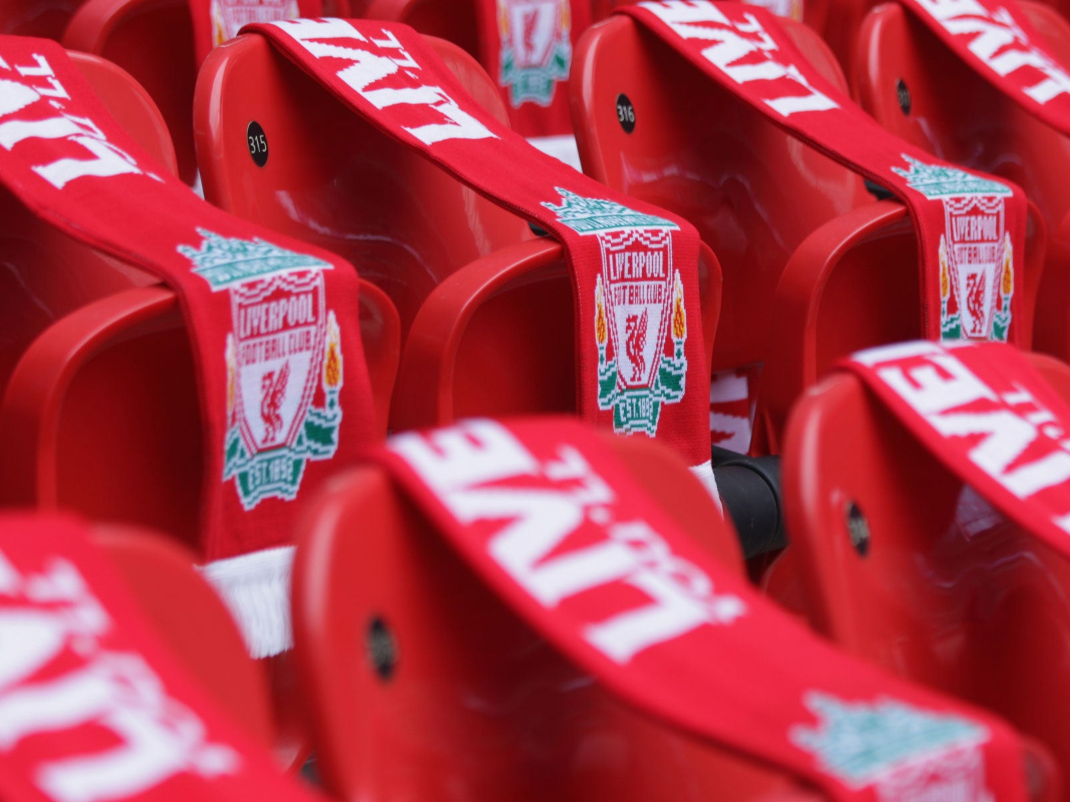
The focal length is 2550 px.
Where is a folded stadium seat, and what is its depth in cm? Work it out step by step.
Position in the image: (413, 235)
Opposite edges: (204, 71), (699, 459)
Span in the image = √((699 − 204)² + (459 − 71)²) = 629 px
Real span ≈ 66.4 cm
Distance from the camera = focal length × real span ÷ span in the image = 2550 × 66.4 ÷ 629 = 269.2 cm
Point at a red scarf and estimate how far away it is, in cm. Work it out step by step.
Position in the image: (556, 200)
Opposite edges: (339, 20), (707, 463)
Span in the image = √((707 − 339)² + (463 − 20)²) = 576 px
Real span ≈ 59.7 cm
Distance from the camera = focal length × real span ÷ span in the image = 2550 × 59.7 ÷ 576 = 264.3 cm
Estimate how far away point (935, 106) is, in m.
3.37
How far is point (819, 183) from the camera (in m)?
3.11
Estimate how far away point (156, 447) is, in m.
2.35
